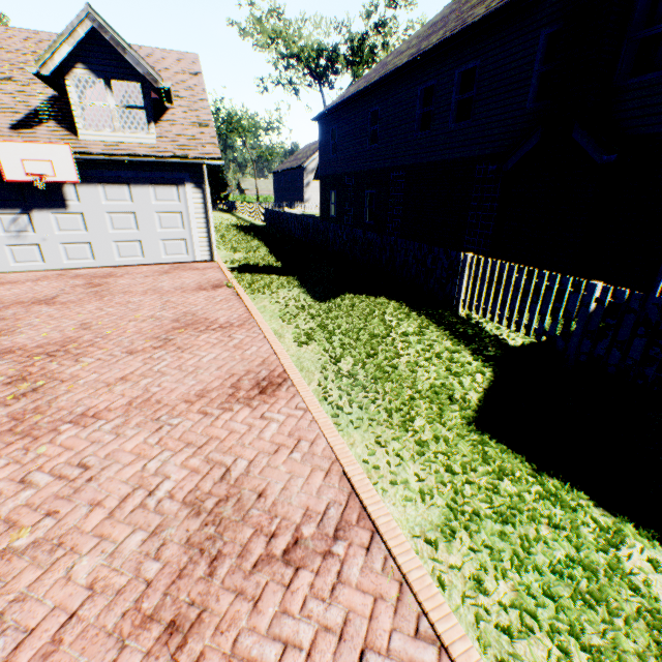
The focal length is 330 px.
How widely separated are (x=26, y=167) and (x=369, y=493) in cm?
1267

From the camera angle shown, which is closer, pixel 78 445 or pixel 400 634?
pixel 400 634

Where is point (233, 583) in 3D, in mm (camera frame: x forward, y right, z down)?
(2656, -784, 2030)

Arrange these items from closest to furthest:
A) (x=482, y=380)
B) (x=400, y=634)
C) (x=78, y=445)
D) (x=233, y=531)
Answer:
1. (x=400, y=634)
2. (x=233, y=531)
3. (x=78, y=445)
4. (x=482, y=380)

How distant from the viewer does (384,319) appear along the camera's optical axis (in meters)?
7.21

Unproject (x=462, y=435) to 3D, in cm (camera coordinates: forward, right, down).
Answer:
(418, 167, 133)

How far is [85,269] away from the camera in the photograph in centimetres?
1134

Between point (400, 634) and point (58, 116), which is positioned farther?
point (58, 116)

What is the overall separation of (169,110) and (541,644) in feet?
52.0

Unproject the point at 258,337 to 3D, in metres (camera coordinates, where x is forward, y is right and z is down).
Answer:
(6.55, -1.44, 0.13)

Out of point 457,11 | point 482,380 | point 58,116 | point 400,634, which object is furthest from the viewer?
point 457,11

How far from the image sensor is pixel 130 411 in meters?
4.44

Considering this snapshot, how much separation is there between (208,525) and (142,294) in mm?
7591

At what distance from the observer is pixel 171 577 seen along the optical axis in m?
2.68

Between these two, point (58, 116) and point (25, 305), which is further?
point (58, 116)

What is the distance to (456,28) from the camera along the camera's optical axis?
10.6m

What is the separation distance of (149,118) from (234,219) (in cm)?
2226

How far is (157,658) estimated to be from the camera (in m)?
2.25

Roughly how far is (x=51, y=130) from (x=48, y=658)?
13.2 meters

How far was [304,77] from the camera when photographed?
36.5 metres

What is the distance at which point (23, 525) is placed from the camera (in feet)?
9.73

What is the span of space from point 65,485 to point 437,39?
15.6 meters

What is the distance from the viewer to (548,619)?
2.59m
